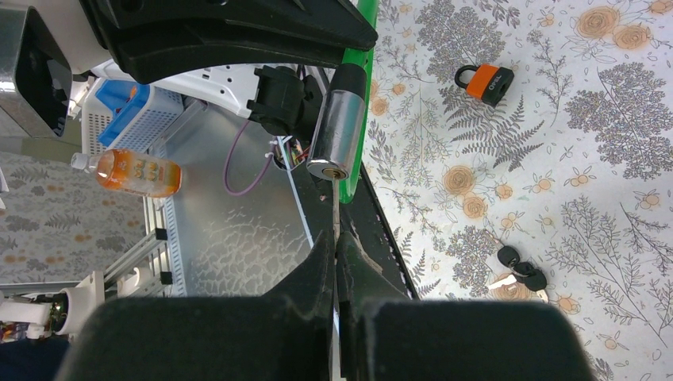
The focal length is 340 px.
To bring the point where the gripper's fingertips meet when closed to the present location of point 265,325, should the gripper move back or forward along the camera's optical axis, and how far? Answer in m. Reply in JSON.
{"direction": "back", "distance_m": 0.117}

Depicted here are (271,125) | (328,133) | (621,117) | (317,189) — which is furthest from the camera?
(317,189)

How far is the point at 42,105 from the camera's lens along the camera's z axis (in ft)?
0.460

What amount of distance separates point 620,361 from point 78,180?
2.497 meters

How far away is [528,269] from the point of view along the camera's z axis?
15.14 inches

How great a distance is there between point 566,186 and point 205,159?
67.8 centimetres

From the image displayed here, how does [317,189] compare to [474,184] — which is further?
[317,189]

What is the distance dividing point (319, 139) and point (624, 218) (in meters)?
0.361

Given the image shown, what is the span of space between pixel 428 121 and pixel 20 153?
2351 millimetres

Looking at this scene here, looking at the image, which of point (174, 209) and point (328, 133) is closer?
point (328, 133)

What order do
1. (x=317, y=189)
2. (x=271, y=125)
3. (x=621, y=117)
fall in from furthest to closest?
(x=317, y=189) → (x=271, y=125) → (x=621, y=117)

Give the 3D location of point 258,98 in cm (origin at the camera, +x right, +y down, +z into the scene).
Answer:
(-11.1, -13.1, 46.8)

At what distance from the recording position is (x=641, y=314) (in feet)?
1.078

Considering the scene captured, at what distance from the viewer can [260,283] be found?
0.604m

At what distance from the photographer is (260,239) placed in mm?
625

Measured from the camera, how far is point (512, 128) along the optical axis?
16.74 inches

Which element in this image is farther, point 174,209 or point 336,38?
point 174,209

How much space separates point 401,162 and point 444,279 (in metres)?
0.174

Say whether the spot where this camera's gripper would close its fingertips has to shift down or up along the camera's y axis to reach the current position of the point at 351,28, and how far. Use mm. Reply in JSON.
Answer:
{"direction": "up", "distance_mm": 102}

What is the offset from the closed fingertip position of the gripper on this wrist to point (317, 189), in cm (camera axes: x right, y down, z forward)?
(-3.6, -2.7, 42.2)

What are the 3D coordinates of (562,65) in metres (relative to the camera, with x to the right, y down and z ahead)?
(0.267, -0.155, 0.407)

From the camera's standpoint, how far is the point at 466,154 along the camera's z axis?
45.1 cm

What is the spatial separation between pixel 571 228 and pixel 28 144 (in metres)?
2.605

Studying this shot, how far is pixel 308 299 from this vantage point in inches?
2.97

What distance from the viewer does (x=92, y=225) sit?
76.61 inches

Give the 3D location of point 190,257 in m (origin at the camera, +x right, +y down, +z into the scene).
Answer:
(-0.320, 0.135, 0.731)

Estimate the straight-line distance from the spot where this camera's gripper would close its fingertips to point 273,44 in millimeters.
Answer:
106
